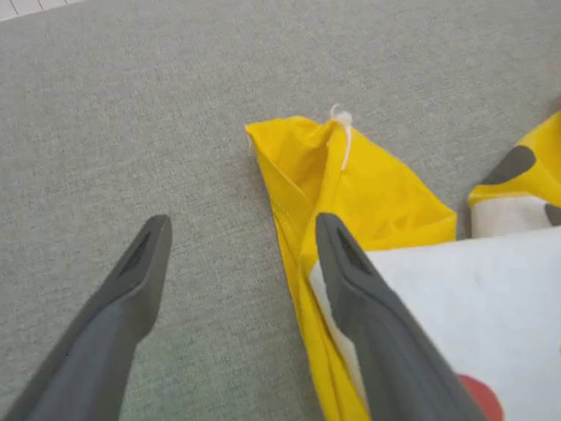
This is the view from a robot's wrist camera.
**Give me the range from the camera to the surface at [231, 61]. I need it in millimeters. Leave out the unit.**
224

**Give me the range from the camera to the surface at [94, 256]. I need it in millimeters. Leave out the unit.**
147

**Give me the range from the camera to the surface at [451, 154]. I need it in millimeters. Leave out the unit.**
192

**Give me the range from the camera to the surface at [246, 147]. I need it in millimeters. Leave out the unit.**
184

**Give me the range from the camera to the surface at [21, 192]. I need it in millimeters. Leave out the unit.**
161

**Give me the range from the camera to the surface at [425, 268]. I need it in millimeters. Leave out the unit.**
128

